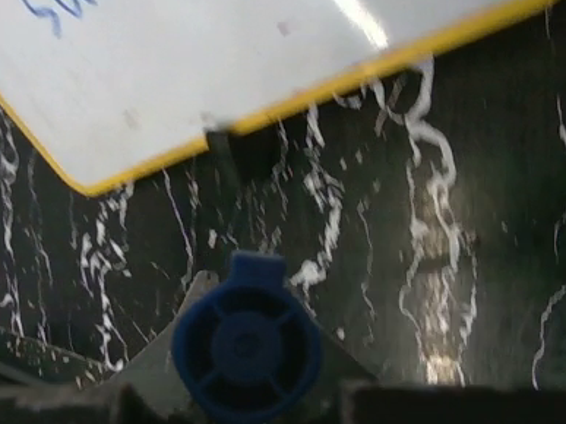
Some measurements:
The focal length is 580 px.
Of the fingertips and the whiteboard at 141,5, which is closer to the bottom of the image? the fingertips
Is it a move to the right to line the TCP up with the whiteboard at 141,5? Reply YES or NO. NO
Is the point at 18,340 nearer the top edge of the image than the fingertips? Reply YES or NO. NO
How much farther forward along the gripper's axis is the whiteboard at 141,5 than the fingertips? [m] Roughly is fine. 0.13
